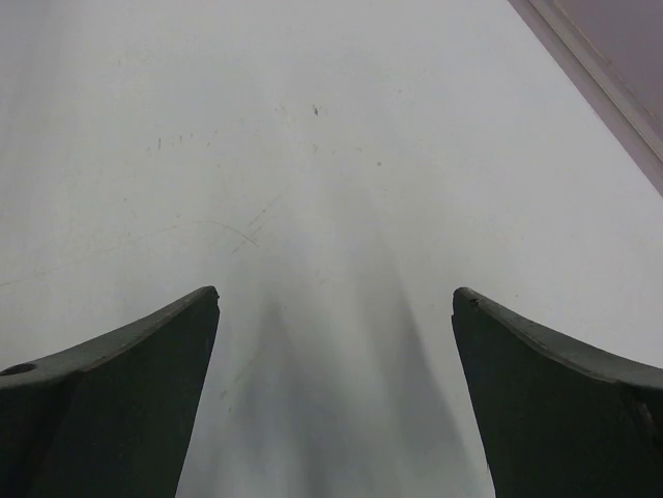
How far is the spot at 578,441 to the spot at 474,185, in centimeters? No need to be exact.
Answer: 18 centimeters.
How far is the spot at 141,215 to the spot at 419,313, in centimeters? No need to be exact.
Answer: 17 centimeters.
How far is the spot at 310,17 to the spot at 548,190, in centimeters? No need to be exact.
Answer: 23 centimeters.
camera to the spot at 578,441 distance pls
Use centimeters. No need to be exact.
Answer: 7 centimeters.
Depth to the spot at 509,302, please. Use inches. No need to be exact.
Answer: 8 inches.
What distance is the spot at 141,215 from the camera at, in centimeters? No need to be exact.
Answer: 24 centimeters.
